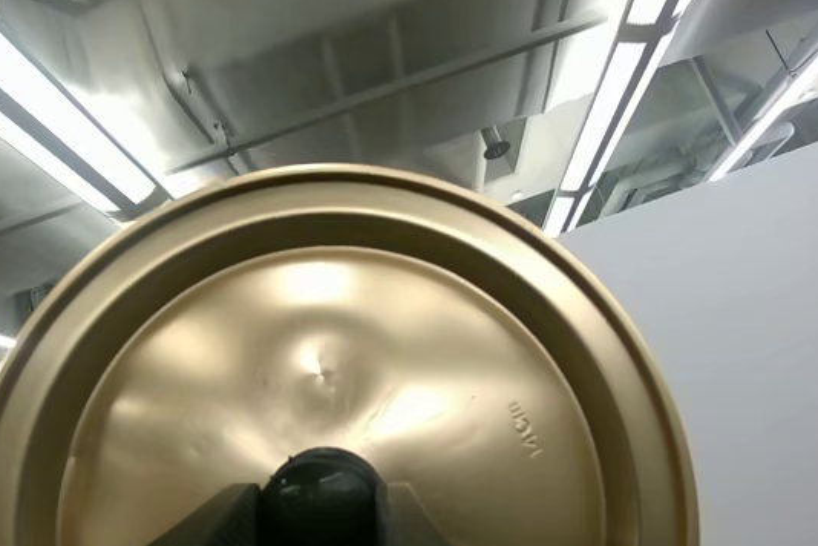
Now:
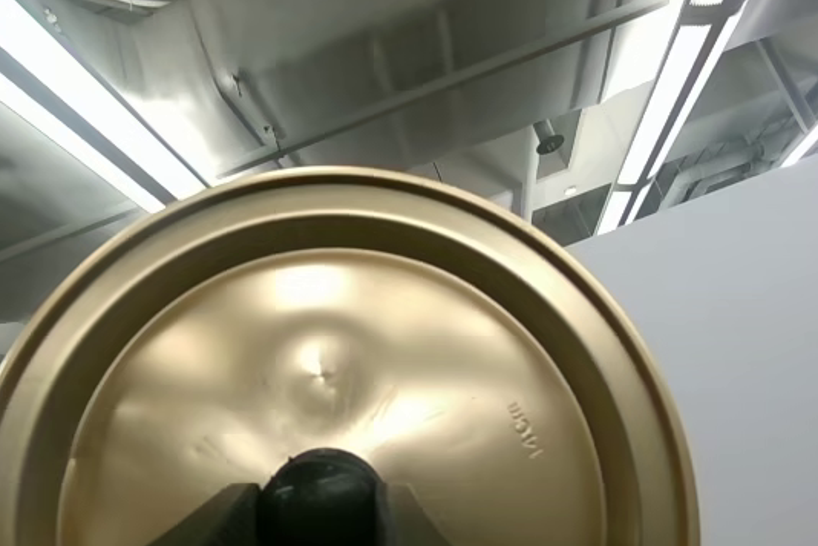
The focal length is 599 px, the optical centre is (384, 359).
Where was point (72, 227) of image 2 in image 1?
[12, 221]
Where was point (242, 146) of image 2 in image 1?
[192, 143]
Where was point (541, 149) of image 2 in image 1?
[488, 154]
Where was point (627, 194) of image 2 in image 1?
[570, 199]
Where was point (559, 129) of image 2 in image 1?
[506, 136]
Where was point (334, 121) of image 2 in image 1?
[285, 121]
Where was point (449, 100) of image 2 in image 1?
[399, 104]
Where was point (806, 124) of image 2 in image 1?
[734, 139]
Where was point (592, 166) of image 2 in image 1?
[537, 172]
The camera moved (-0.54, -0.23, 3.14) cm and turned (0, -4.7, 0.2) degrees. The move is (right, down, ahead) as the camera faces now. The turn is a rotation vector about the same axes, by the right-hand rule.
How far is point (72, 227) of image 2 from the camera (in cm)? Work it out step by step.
In image 1: (12, 221)
Lens distortion: small
Corrected for the turn = (12, 221) rotated by (0, 4.7, -0.2) degrees = (76, 228)
Parallax in x = 76 - 72 = 4 px, too small to triangulate
Depth by eye ≈ 238.1 cm
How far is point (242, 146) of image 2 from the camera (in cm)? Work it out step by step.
In image 1: (192, 143)
Lens distortion: small
Corrected for the turn = (192, 143) rotated by (0, 4.7, -0.2) degrees = (244, 148)
Parallax in x = 244 - 242 = 2 px, too small to triangulate
Depth by eye ≈ 218.8 cm
